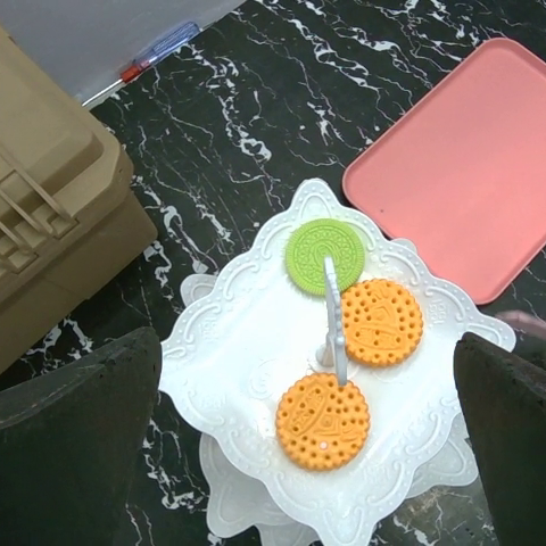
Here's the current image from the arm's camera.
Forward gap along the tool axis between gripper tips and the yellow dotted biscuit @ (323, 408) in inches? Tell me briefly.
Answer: That'd be 1.0 inches.
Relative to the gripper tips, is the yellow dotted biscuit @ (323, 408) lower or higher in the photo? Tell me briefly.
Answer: The yellow dotted biscuit @ (323, 408) is lower in the photo.
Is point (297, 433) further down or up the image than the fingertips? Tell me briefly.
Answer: In the image, point (297, 433) appears further down.
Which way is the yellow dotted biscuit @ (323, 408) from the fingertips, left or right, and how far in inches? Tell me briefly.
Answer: For the yellow dotted biscuit @ (323, 408): 0.3 inches right.
